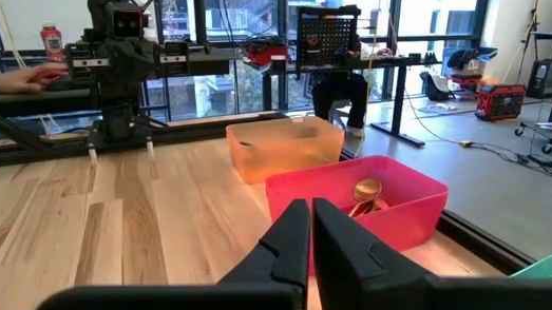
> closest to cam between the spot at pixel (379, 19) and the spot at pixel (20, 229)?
spot at pixel (20, 229)
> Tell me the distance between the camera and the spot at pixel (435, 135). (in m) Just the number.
3.39
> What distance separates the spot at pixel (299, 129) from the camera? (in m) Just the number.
0.69
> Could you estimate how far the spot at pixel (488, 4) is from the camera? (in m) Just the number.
4.62
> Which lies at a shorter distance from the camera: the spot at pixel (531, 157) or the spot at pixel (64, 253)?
spot at pixel (64, 253)
